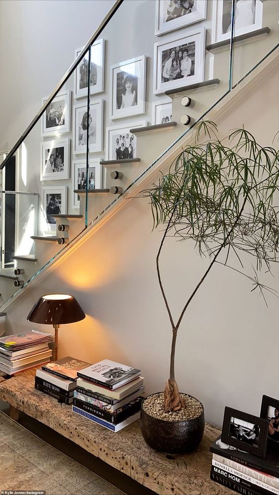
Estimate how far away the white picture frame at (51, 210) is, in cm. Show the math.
Edge pixels: (54, 185), (53, 232)
Real size ≈ 30.7 cm
Size in pixels = √((54 - 53)² + (232 - 185)²) = 47 px
Focal length ≈ 390 px
Depth = focal length × real size / size in pixels = 390 × 30.7 / 47 = 254.7 cm
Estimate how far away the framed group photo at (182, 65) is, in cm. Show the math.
Edge pixels: (204, 28), (155, 94)
Real size ≈ 45.4 cm
Size in pixels = √((204 - 155)² + (94 - 28)²) = 82 px
Depth = focal length × real size / size in pixels = 390 × 45.4 / 82 = 215.9 cm
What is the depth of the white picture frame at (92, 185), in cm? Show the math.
Edge pixels: (78, 159), (78, 207)
Real size ≈ 27.9 cm
Size in pixels = 207 - 159 = 48 px
Depth = focal length × real size / size in pixels = 390 × 27.9 / 48 = 226.7 cm
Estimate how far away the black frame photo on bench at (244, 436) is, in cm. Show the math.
Edge pixels: (222, 424), (267, 440)
Real size ≈ 19.0 cm
Size in pixels = √((267 - 222)² + (440 - 424)²) = 48 px
Depth = focal length × real size / size in pixels = 390 × 19.0 / 48 = 154.4 cm
